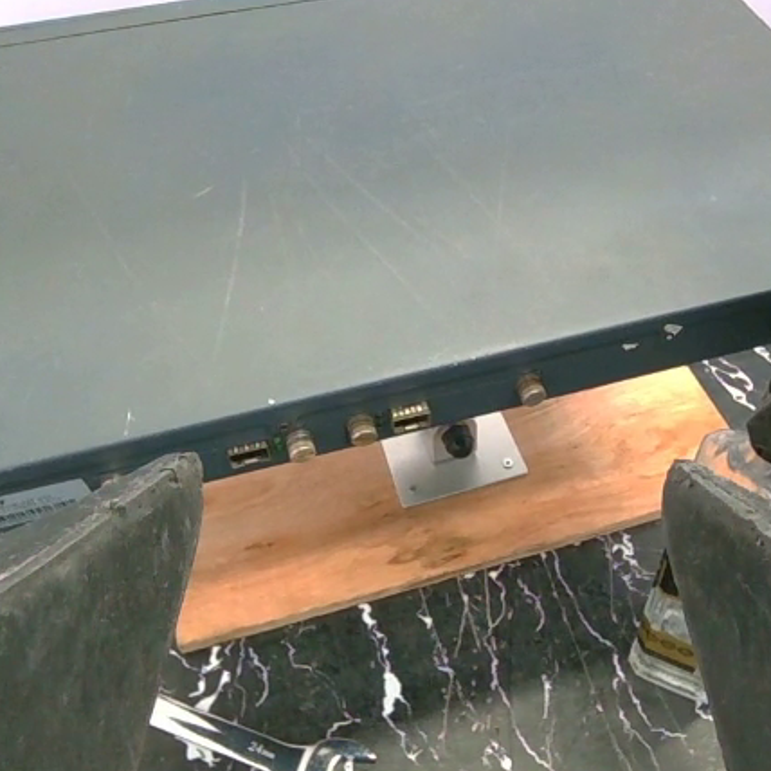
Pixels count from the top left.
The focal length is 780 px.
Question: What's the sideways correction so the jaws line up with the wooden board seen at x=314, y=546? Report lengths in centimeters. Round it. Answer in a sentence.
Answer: Relative to the jaws, the side-to-side position of the wooden board seen at x=314, y=546 is 9 centimeters to the left.

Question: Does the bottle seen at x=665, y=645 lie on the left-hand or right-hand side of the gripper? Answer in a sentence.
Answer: Relative to my fingers, the bottle seen at x=665, y=645 is on my right.

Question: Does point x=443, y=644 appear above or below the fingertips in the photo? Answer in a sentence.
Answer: In the photo, point x=443, y=644 is below the fingertips.

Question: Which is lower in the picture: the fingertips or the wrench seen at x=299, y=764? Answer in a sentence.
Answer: In the picture, the wrench seen at x=299, y=764 appears lower than the fingertips.

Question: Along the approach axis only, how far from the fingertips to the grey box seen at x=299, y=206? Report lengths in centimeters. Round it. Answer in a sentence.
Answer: Looking down the gripper's axis, the fingertips are behind the grey box seen at x=299, y=206 by 19 centimeters.

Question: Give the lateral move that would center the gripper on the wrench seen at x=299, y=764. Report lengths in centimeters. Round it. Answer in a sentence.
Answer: The side-to-side move that centers the gripper on the wrench seen at x=299, y=764 is 8 centimeters to the left.

